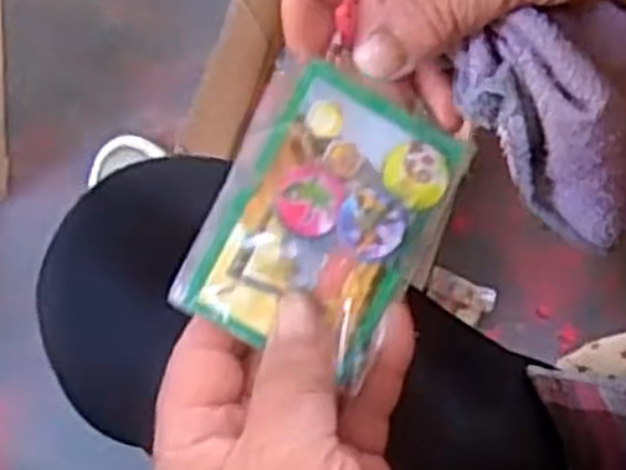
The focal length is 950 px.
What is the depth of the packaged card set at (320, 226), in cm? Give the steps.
Opposite edges: (387, 90), (257, 349)
Physical span ≈ 8.7 cm
Apparent span = sqrt((387 - 257)^2 + (349 - 90)^2) = 290 px
Distance from the camera = focal length * physical span / apparent span = 950 * 8.7 / 290 = 28.5 cm
